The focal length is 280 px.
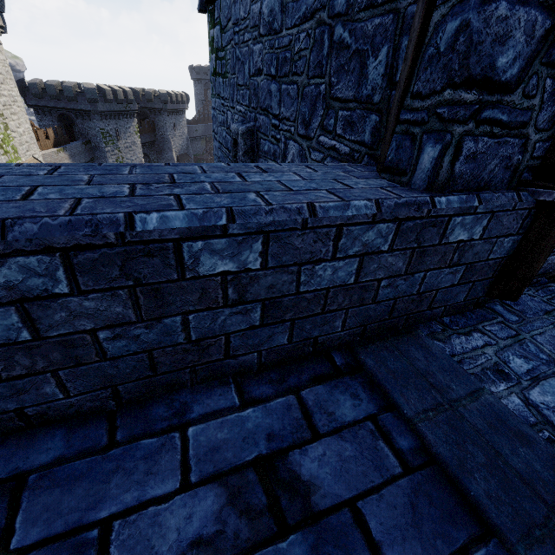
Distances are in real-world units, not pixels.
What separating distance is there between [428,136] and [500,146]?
1.50ft

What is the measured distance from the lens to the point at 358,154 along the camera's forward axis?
94.9 inches

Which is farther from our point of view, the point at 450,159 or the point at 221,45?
the point at 221,45

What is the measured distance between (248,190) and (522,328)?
239 centimetres

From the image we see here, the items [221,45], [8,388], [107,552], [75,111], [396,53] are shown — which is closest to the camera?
[107,552]

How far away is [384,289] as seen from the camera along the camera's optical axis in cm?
176

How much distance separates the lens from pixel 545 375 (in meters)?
1.81

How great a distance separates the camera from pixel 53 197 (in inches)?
43.8

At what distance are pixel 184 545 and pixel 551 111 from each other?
9.26 ft

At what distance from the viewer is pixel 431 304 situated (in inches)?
81.2

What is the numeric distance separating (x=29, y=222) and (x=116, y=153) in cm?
5351

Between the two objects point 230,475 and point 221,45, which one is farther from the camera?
point 221,45

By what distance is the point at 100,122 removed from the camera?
40.0 metres

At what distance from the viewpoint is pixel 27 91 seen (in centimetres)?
3834

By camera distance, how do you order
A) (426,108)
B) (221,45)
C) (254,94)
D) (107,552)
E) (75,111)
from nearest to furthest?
(107,552), (426,108), (254,94), (221,45), (75,111)

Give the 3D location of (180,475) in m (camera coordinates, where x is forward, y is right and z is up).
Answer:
(1.22, -0.43, -0.87)

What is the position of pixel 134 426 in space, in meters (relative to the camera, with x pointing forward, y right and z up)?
(1.38, -0.71, -0.74)

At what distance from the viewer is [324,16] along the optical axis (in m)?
2.58

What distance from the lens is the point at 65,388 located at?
4.17 feet

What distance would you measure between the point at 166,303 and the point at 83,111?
51500 mm

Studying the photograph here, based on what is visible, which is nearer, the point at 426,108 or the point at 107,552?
the point at 107,552

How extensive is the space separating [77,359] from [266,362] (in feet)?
3.16

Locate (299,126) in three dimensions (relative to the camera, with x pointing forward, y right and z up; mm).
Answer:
(3305, 263, 1802)
